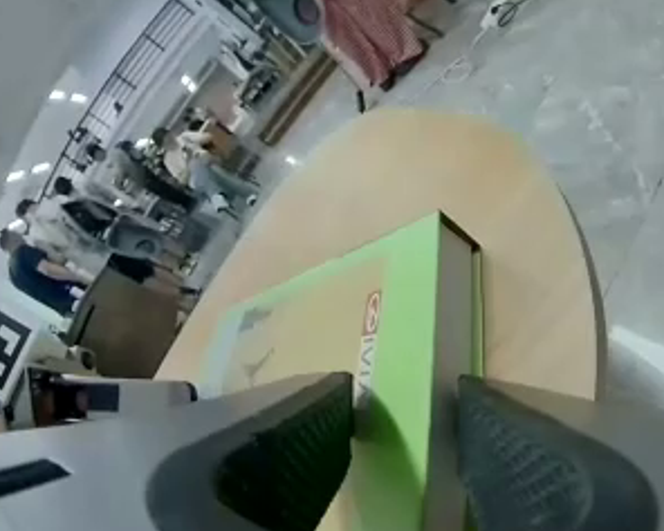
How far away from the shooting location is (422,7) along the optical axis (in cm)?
200.0

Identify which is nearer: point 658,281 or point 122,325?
point 658,281

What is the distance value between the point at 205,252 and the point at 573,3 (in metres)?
3.972

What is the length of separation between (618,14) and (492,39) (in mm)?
596

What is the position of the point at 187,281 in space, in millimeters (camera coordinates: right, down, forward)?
(-1653, 203, 3898)

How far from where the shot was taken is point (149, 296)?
2396 millimetres

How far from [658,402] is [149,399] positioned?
0.569 m

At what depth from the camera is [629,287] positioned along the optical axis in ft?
1.362

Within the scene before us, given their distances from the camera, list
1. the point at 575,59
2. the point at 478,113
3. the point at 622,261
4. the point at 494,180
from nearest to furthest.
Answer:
the point at 494,180 → the point at 622,261 → the point at 575,59 → the point at 478,113

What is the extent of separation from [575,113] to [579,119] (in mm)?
37

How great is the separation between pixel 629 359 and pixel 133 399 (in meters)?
0.582

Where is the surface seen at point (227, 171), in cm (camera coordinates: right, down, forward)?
(-101.1, -86.6, 315.8)

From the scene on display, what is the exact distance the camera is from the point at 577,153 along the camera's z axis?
59.4cm

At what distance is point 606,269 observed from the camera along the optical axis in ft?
1.503

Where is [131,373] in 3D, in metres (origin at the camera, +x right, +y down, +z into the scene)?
(-1.282, 0.699, 2.088)

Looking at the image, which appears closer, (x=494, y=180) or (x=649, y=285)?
(x=494, y=180)

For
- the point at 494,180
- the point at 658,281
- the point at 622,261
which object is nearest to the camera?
the point at 494,180

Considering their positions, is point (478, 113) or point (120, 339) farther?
point (120, 339)

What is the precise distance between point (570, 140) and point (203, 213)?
449.7cm

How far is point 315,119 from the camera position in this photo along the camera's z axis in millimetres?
3002

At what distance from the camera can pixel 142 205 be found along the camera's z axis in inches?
165.41

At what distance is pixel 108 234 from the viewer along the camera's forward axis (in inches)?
104.49

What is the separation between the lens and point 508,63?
3.151 ft
